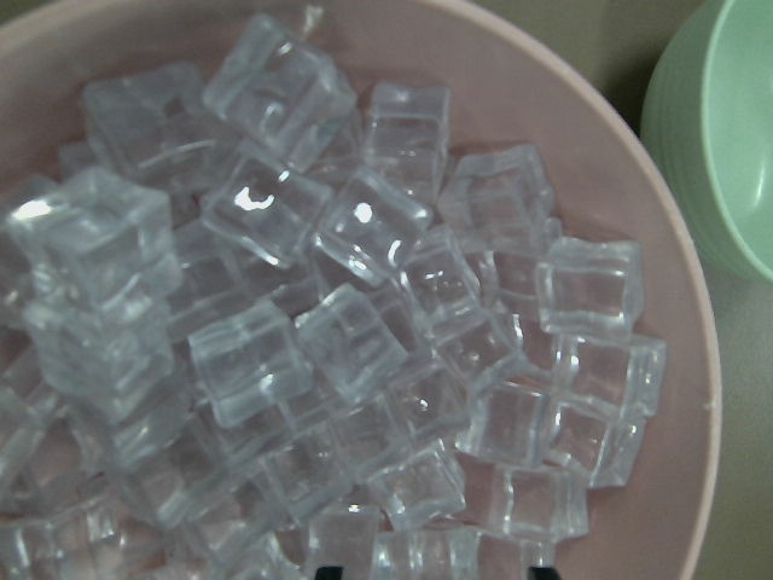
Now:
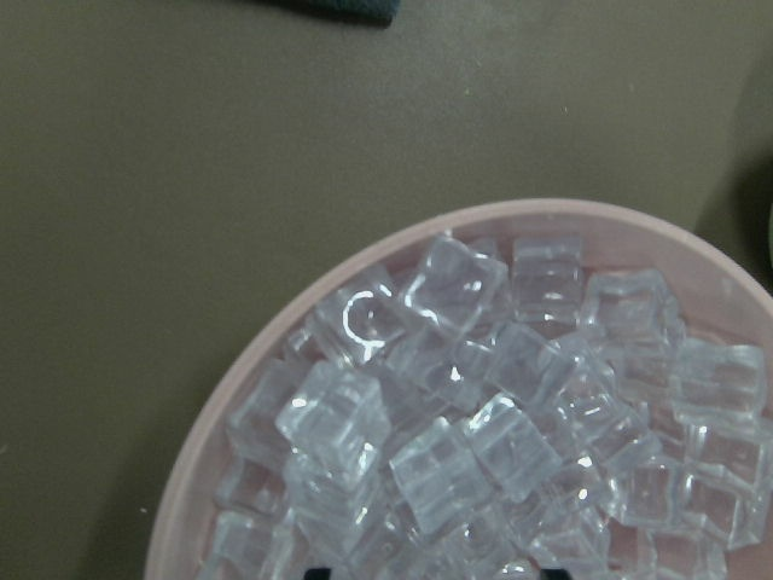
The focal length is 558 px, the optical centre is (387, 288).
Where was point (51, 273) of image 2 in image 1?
out of view
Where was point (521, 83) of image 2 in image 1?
out of view
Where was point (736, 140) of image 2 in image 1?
[607, 37]
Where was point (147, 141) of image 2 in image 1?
out of view
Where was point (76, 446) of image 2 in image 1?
out of view
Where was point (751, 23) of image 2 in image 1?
out of view
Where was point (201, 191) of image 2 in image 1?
out of view
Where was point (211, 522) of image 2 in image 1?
out of view
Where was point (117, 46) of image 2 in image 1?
out of view
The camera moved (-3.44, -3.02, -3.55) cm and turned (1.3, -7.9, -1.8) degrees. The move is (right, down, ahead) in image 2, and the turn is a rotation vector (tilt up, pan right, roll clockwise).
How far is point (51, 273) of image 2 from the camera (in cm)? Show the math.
Same point in image 1: out of view, so can't triangulate
Estimated depth ~ 20.4 cm
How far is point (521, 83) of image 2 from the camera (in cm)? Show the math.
Same point in image 1: out of view, so can't triangulate
Estimated depth ~ 24.1 cm
